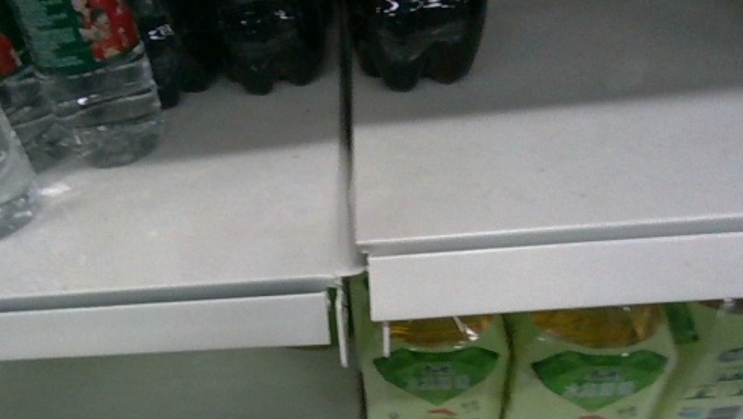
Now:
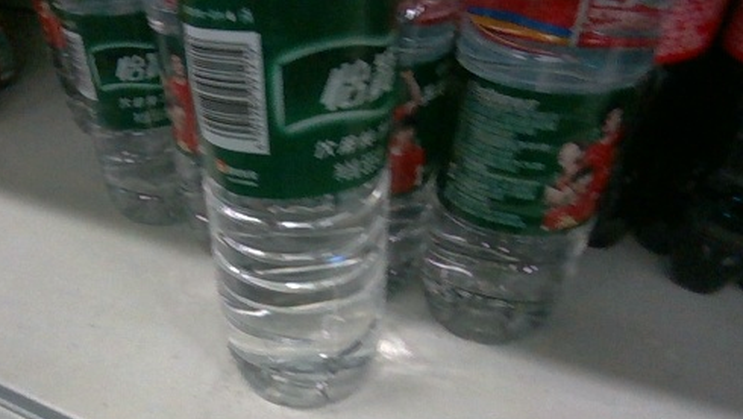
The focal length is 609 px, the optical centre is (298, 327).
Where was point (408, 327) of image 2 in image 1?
[68, 175]
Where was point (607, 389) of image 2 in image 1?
[201, 162]
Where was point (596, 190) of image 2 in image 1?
[119, 26]
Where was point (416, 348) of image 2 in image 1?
[74, 184]
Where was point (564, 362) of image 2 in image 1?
[175, 157]
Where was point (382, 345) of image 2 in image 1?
[50, 190]
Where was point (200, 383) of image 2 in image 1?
out of view
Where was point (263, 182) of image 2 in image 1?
out of view
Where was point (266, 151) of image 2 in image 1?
out of view
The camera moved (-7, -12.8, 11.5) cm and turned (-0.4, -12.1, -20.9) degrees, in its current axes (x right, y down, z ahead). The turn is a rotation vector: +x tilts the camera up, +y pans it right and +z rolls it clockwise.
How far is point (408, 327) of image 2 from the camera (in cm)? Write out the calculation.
Same point in image 1: (68, 175)
Lens distortion: small
Corrected for the turn = (68, 175) rotated by (0.4, 12.1, 20.9) degrees = (269, 131)
Disparity in y = 131 − 327 = -196 px
Pixels from centre = 131 − 327 = -196 px
Depth = (focal length × move down − pixels from centre × move ahead) ÷ disparity = (609 × (-12.8) − (-196) × 11.5) ÷ (-196) = (-7795.2 − (-2254)) ÷ (-196) = -5541.2 ÷ (-196) = 28.3 cm
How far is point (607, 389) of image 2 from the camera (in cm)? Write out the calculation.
Same point in image 1: (201, 162)
Lens distortion: small
Corrected for the turn = (201, 162) rotated by (0.4, 12.1, 20.9) degrees = (394, 157)
Disparity in y = 157 − 389 = -232 px
Pixels from centre = 157 − 327 = -170 px
Depth = (focal length × move down − pixels from centre × move ahead) ÷ disparity = (609 × (-12.8) − (-170) × 11.5) ÷ (-232) = (-7795.2 − (-1955)) ÷ (-232) = -5840.2 ÷ (-232) = 25.2 cm
